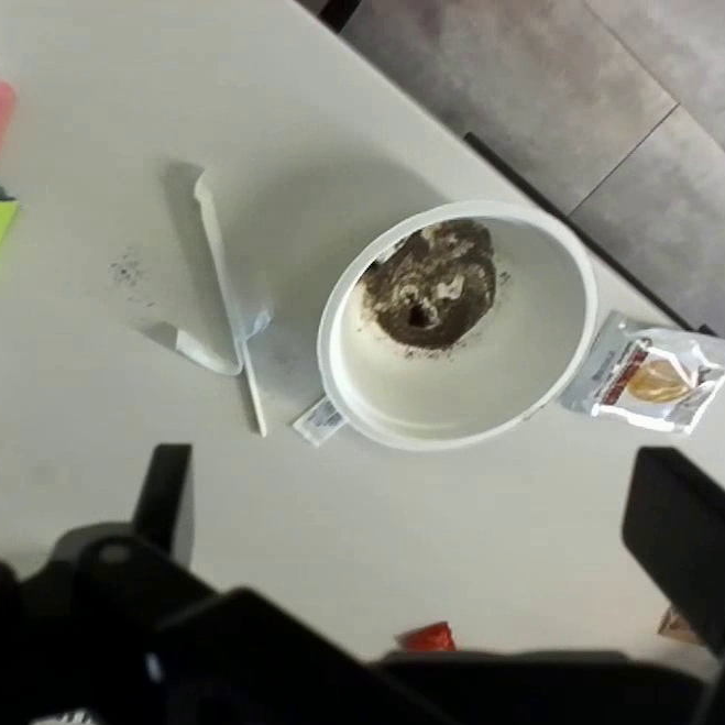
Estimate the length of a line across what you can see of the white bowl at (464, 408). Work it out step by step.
True size ≈ 15.2 cm
Opposite edges: (329, 401), (579, 251)
Apparent size = √((579 − 329)² + (401 − 251)²) = 292 px
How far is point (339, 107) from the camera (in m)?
0.418
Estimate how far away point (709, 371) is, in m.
0.527
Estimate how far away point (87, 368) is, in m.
0.489
